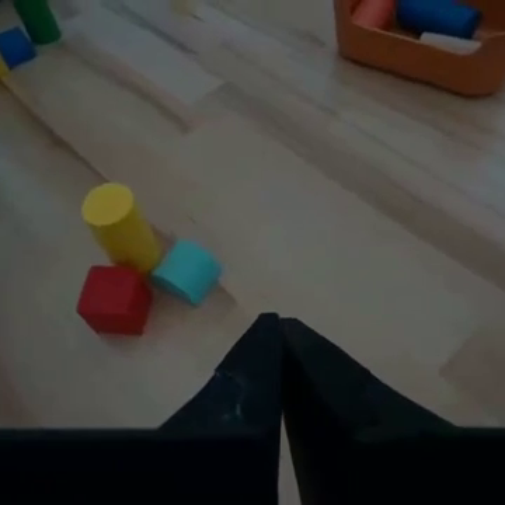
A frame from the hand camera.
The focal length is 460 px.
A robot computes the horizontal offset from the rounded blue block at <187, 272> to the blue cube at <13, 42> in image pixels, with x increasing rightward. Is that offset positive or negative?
negative
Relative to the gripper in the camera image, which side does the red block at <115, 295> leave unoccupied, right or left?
right
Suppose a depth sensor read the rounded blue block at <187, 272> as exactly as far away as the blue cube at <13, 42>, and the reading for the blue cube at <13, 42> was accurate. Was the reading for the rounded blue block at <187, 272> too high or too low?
too high
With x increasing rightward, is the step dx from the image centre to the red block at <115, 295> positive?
no
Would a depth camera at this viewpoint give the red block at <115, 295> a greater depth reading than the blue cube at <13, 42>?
no
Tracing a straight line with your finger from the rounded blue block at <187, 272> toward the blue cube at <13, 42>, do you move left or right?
left
